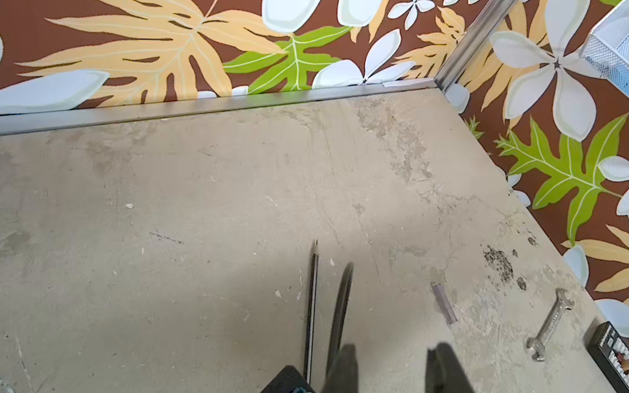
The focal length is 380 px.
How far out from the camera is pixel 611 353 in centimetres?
51.6

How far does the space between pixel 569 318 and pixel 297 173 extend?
18.13 inches

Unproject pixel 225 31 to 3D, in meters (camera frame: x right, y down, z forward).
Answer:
(-0.102, -0.187, 0.474)

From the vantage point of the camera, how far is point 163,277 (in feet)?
1.32

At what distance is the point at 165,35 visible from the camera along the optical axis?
447mm

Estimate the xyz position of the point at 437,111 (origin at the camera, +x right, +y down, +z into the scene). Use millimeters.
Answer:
(240, -155, 705)

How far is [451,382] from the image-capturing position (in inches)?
3.12

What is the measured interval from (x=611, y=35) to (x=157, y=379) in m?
0.65

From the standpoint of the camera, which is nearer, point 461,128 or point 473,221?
point 473,221

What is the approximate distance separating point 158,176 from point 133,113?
0.298 ft

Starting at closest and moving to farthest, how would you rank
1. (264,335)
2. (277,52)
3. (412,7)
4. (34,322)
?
(34,322)
(264,335)
(277,52)
(412,7)

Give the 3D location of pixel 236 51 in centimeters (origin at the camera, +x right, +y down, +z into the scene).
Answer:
(-9.5, -17.6, 50.5)

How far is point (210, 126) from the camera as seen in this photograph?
1.659ft

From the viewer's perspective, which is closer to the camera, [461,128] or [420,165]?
[420,165]

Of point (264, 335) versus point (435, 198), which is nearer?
point (264, 335)

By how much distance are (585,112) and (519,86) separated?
0.13 m

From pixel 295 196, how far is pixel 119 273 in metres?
0.19

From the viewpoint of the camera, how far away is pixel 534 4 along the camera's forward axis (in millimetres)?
611

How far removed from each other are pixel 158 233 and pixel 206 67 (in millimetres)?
205

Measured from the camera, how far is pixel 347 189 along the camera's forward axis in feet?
1.74

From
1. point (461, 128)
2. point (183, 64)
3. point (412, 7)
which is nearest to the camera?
point (183, 64)

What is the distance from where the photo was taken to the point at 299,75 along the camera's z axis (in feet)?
1.97

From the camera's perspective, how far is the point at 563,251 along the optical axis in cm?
68.0
